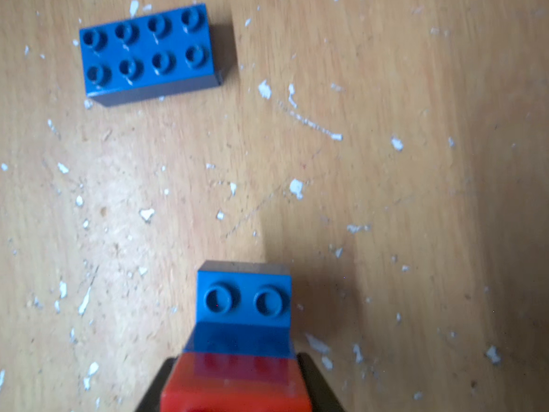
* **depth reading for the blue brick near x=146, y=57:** 14.8 cm
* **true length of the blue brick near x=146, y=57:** 6.1 cm
